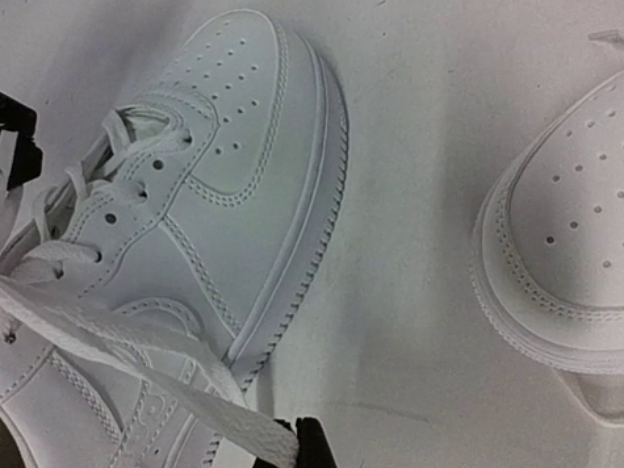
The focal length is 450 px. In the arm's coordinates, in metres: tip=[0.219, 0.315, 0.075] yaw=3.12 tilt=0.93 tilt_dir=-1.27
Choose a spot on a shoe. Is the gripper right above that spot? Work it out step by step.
Shoe: pixel (114, 337)
Spot straight below the gripper: (384, 411)
Error right in the picture ≈ -0.051 m
Error up in the picture ≈ 0.022 m
Picture right, in the arm's axes = (cos(yaw), sin(yaw)) = (cos(3.12), sin(3.12)) = (-1.000, 0.022)
Picture up, in the arm's axes = (-sin(yaw), cos(yaw)) = (-0.022, -1.000)
Move = error right * picture right + error up * picture up = -0.051 * (-1.000, 0.022) + 0.022 * (-0.022, -1.000) = (0.051, -0.023) m
Goal = tip + move = (0.219, 0.315) + (0.051, -0.023) = (0.270, 0.292) m
Distance to move = sqrt(0.051^2 + (-0.023)^2) = 0.056 m
Lined up (within 0.02 m)? 0.056 >= 0.02, so no
